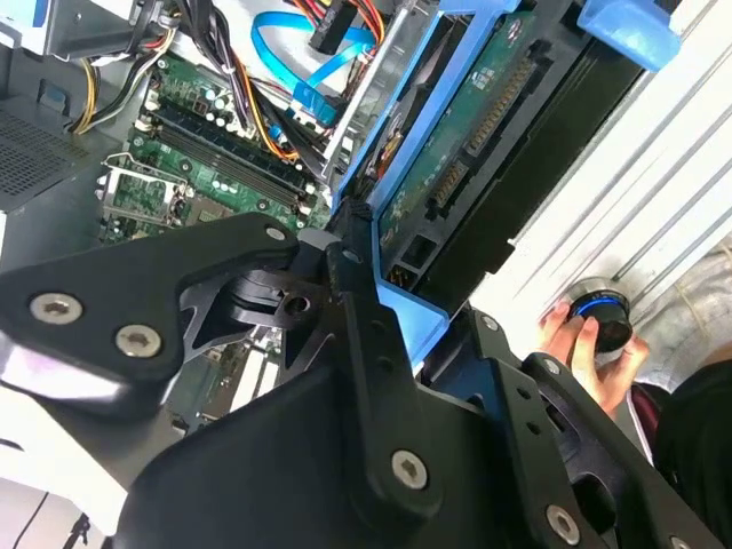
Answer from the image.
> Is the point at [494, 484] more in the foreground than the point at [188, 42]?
yes
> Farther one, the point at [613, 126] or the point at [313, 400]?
the point at [613, 126]
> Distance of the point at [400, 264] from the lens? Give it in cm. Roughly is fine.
13 cm
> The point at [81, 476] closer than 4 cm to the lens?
no
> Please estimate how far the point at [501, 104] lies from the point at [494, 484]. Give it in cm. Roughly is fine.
8 cm
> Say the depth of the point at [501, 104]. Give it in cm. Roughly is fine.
11 cm
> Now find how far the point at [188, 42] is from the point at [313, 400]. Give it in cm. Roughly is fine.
37 cm
